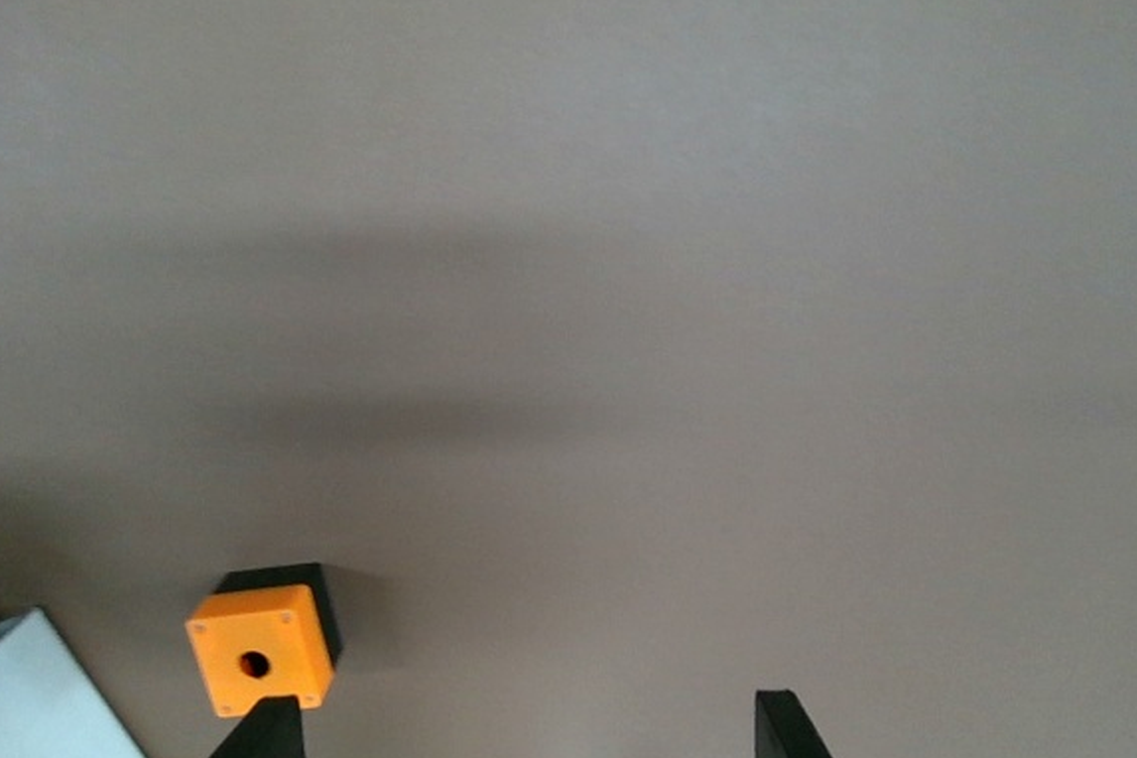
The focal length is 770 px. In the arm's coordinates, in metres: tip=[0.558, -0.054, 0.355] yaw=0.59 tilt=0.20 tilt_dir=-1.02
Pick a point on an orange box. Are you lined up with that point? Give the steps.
Orange box: pixel (260, 647)
Where the gripper would land: (561, 348)
Gap right in the image ≈ -0.199 m
Gap up in the image ≈ -0.182 m
Image right, in the arm's axes = (cos(yaw), sin(yaw)) = (cos(0.59), sin(0.59)) = (0.831, 0.556)
Image up, in the arm's axes = (-sin(yaw), cos(yaw)) = (-0.556, 0.831)
Move = gap right × image right + gap up × image up = -0.199 × (0.831, 0.556) + (-0.182) × (-0.556, 0.831) = (-0.064, -0.262) m
Goal = tip + move = (0.558, -0.054) + (-0.064, -0.262) = (0.494, -0.316) m
Distance to move = √((-0.064)² + (-0.262)²) = 0.270 m
Lined up (within 0.02 m)? 0.270 ≥ 0.02, so no
